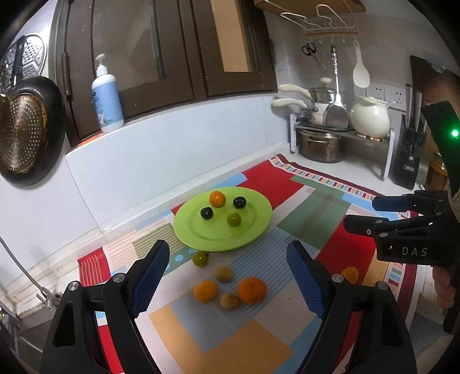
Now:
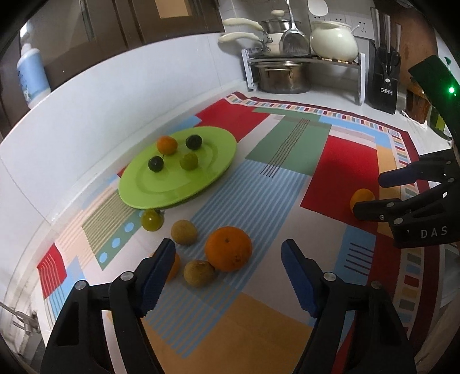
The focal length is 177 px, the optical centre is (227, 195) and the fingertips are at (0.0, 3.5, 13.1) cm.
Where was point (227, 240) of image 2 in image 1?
[253, 285]
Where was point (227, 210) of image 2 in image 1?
[257, 265]
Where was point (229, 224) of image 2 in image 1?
[255, 274]
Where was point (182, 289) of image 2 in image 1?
[215, 309]
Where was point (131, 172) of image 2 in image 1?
[184, 213]
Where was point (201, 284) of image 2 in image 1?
[229, 308]
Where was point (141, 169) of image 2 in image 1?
[193, 213]
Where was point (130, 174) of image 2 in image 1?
[184, 214]
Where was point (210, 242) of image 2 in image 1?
[241, 284]
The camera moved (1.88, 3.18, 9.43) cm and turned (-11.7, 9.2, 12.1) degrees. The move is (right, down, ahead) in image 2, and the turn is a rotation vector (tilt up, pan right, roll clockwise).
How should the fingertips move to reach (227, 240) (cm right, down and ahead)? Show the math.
Match in image 1: (253, 285)
Lens distortion: too large to triangulate
Depth by eye ≈ 14.3 cm
Right of the camera ≈ 0.0 cm
Down from the camera ≈ 3.8 cm
Offset = (right, down, depth) − fingertips = (0.0, 3.8, 14.3) − (0.0, 3.5, 13.1) = (0.0, 0.3, 1.2) cm
Between the fingers? maybe
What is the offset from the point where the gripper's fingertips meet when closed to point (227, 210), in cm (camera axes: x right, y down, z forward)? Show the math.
Match in image 1: (257, 265)
Lens distortion: too large to triangulate
Depth by eye ≈ 21.0 cm
Right of the camera = (x − centre x) × depth / focal length = (227 − 227) × 21.0 / 177 = 0.0 cm
Down from the camera = (y − centre y) × depth / focal length = (210 − 195) × 21.0 / 177 = 1.8 cm
Offset = (right, down, depth) − fingertips = (0.0, 1.8, 21.0) − (0.0, 3.5, 13.1) = (0.0, -1.7, 7.9) cm
Between the fingers? no
